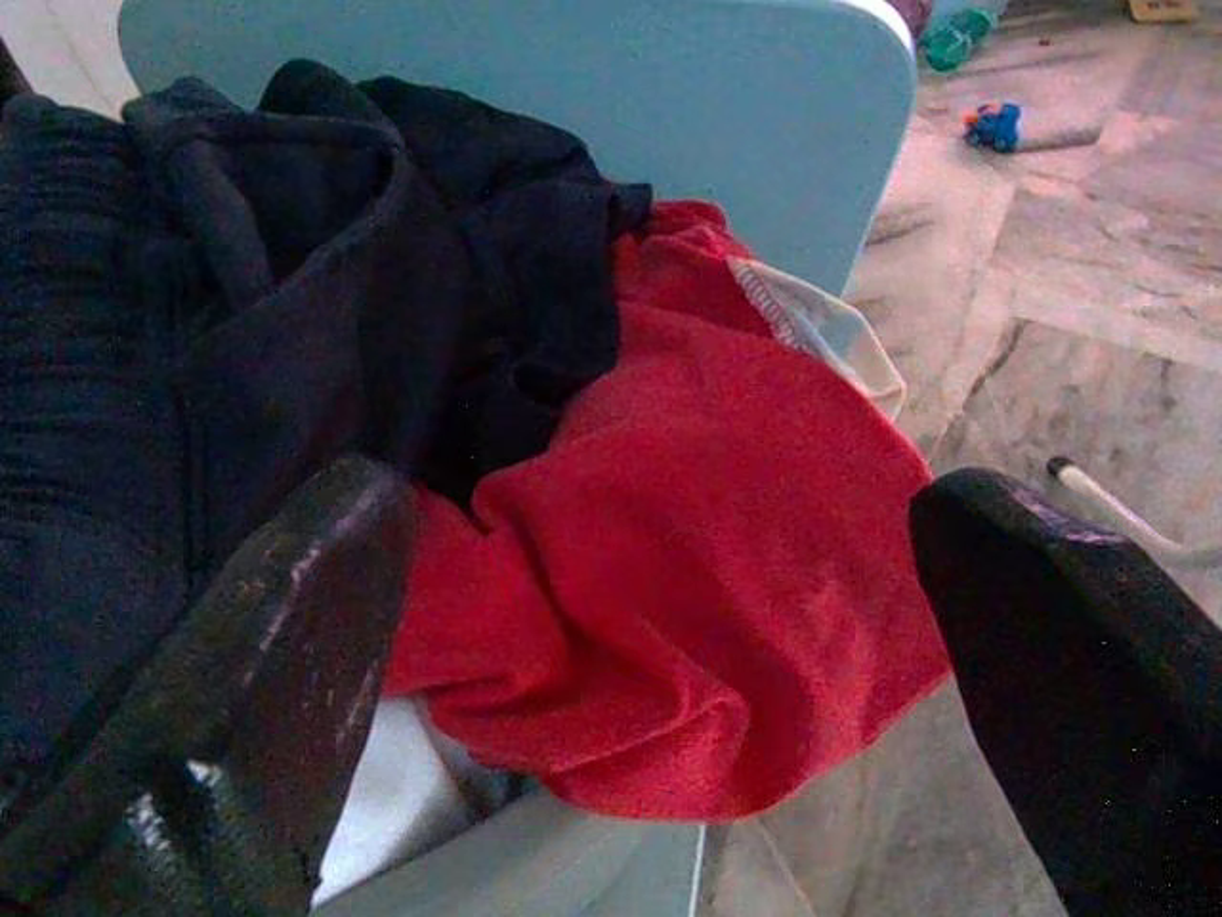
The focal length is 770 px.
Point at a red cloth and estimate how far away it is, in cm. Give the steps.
Pixel: (673, 619)
Opposite edges: (534, 773), (841, 383)
Size in the image = √((841 − 534)² + (773 − 383)²) = 496 px
True size ≈ 10.8 cm
Distance from the camera = focal length × true size ÷ size in the image = 770 × 10.8 ÷ 496 = 16.8 cm
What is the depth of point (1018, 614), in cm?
7.9
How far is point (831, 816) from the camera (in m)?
0.708
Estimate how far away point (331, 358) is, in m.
0.180
